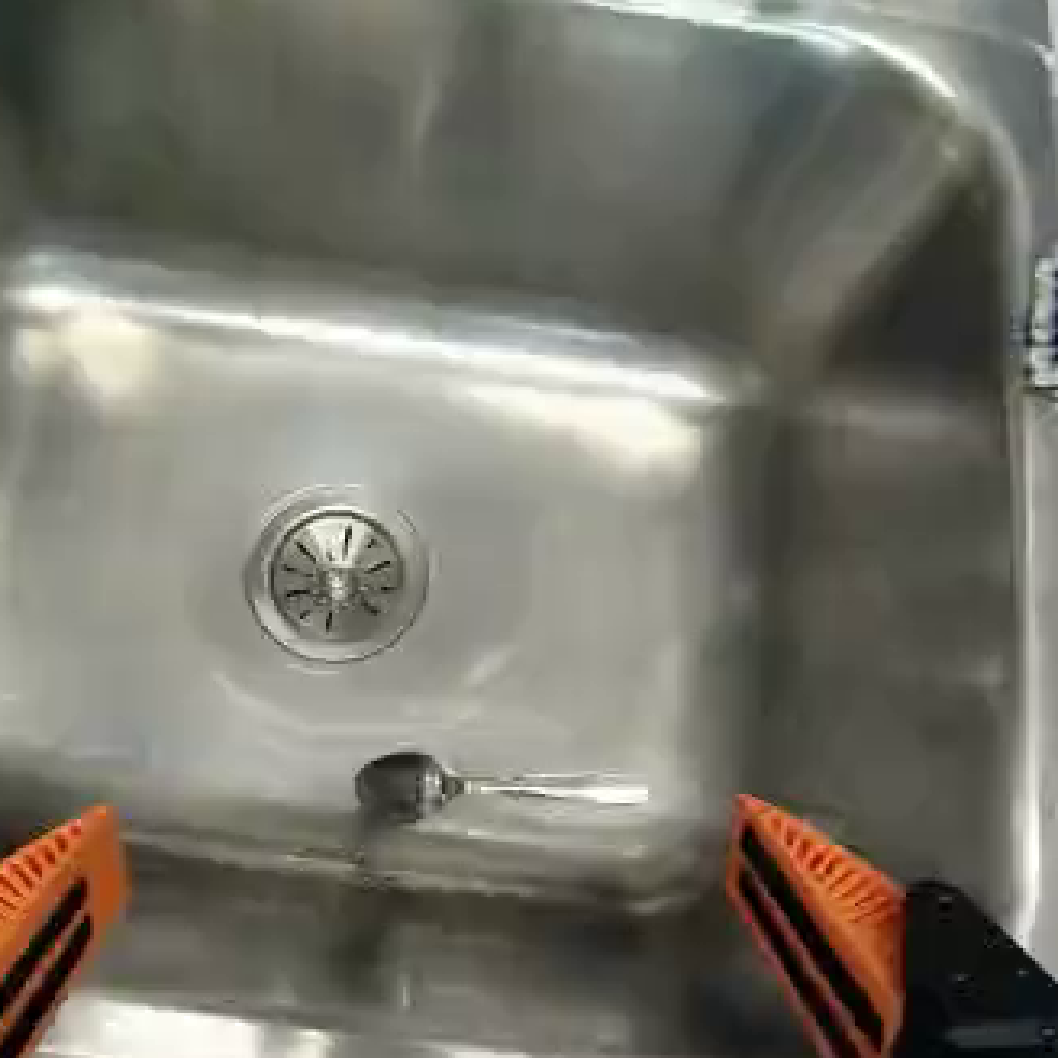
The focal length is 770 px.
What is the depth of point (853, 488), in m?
0.38
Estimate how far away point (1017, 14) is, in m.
0.32
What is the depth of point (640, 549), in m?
0.47
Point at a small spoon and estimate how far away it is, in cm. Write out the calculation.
Pixel: (401, 788)
Edge pixels: (356, 787), (643, 787)
Size in pixels = 643 - 356 = 287 px
Physical size: about 16.5 cm
Depth = focal length * physical size / size in pixels = 770 * 16.5 / 287 = 44.3 cm
